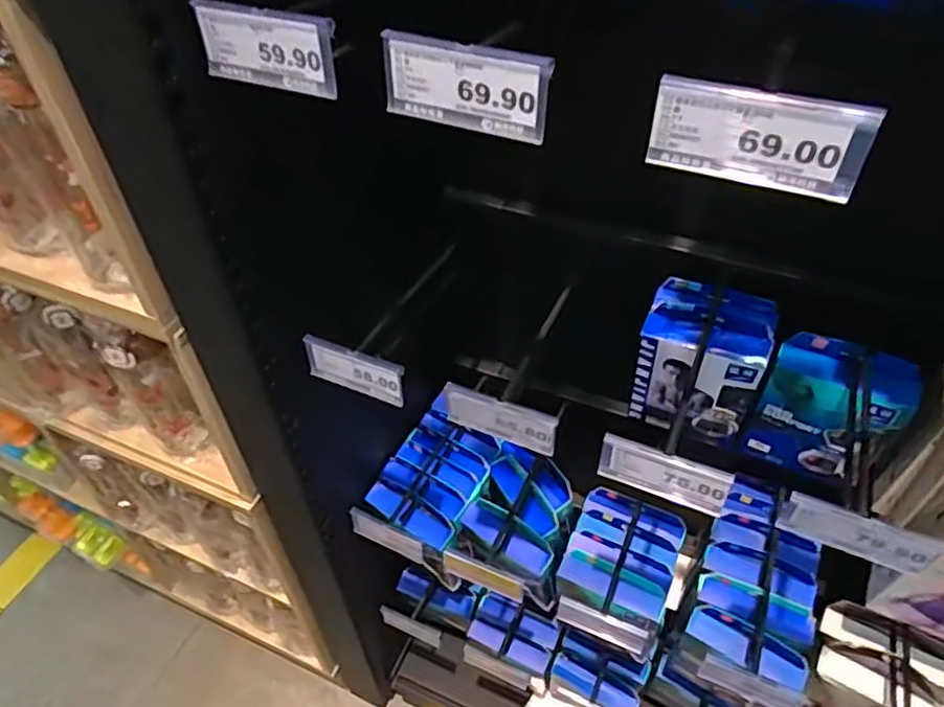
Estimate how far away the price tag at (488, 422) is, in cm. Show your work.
Opposite edges: (436, 399), (555, 439)
Physical span ≈ 10.8 cm
Span in the image = √((555 - 436)² + (439 - 399)²) = 126 px
Focal length ≈ 670 px
Depth = focal length · physical span / span in the image = 670 · 10.8 / 126 = 57.4 cm
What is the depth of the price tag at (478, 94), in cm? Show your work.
Opposite edges: (385, 74), (547, 102)
Physical span ≈ 9.4 cm
Span in the image = √((547 - 385)² + (102 - 74)²) = 164 px
Depth = focal length · physical span / span in the image = 670 · 9.4 / 164 = 38.4 cm
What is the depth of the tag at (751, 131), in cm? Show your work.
Opposite edges: (652, 117), (867, 157)
Physical span ≈ 10.9 cm
Span in the image = √((867 - 652)² + (157 - 117)²) = 219 px
Depth = focal length · physical span / span in the image = 670 · 10.9 / 219 = 33.3 cm
